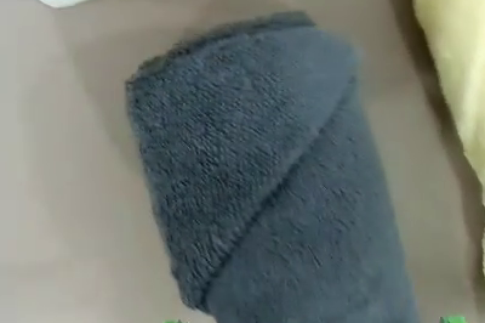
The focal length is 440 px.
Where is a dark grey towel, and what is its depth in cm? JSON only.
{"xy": [285, 298], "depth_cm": 14.4}
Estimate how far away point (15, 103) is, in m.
0.160
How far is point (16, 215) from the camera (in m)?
0.170
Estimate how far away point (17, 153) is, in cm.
16.5
